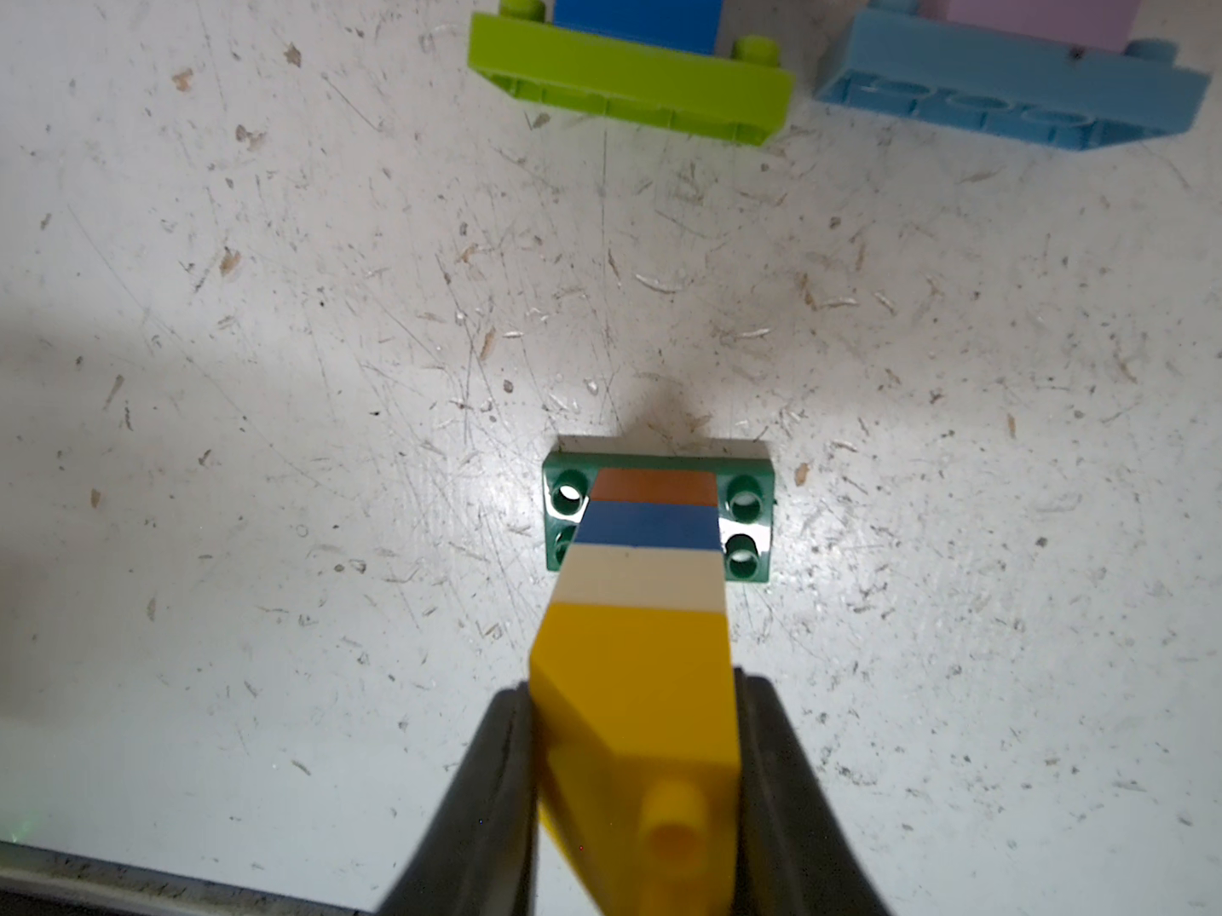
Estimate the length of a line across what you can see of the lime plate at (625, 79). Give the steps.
Real span ~ 6.2 cm
Opposite edges: (469, 37), (790, 99)
Apparent span = sqrt((790 - 469)**2 + (99 - 37)**2) = 327 px
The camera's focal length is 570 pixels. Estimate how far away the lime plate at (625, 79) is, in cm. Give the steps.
Depth = focal length * real span / apparent span = 570 * 6.2 / 327 = 10.8 cm
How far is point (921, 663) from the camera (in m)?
0.171
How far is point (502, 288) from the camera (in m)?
0.153
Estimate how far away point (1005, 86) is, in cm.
10.6
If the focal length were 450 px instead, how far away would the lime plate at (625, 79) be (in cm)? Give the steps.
Depth = focal length * real span / apparent span = 450 * 6.2 / 327 = 8.5 cm
